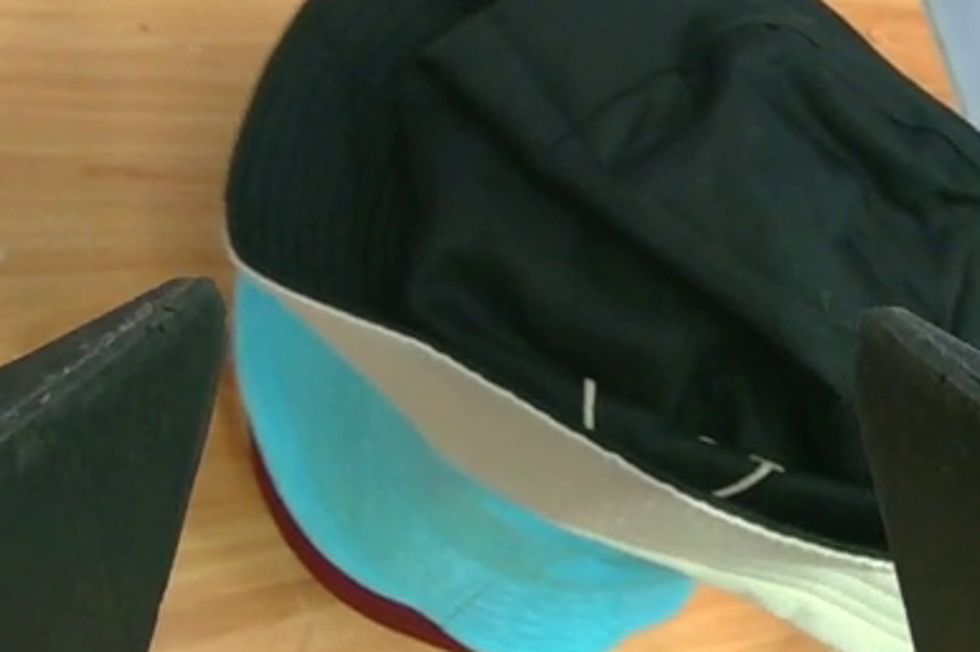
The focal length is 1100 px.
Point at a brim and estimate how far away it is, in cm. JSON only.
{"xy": [524, 589], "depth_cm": 35.4}
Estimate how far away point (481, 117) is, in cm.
27.7
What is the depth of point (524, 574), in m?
0.35
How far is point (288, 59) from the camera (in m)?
0.29
